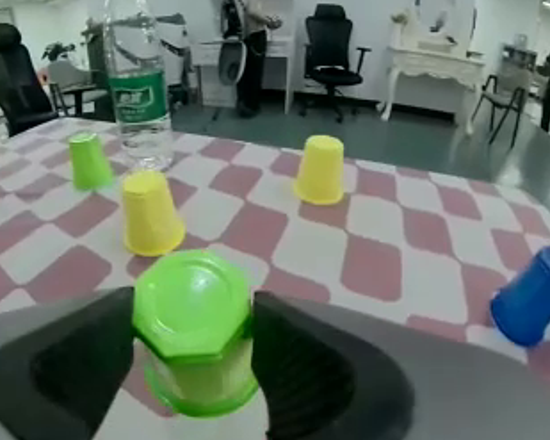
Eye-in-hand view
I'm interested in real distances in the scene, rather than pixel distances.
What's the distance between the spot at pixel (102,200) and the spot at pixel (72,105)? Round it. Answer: 2.1 meters.
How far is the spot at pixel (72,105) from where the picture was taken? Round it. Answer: 1.7 meters.
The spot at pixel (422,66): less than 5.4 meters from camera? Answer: Yes.
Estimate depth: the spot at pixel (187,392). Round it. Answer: 0.1 meters.
